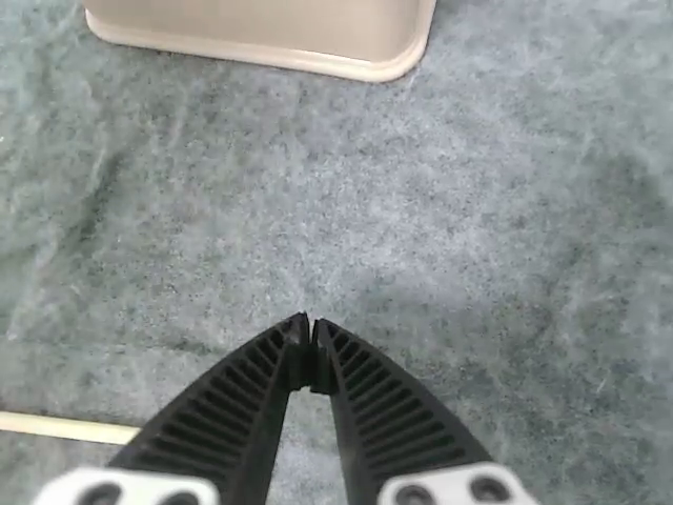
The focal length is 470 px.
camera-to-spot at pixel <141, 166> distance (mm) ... 181
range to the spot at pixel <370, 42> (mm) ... 169
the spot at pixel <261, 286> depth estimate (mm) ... 164
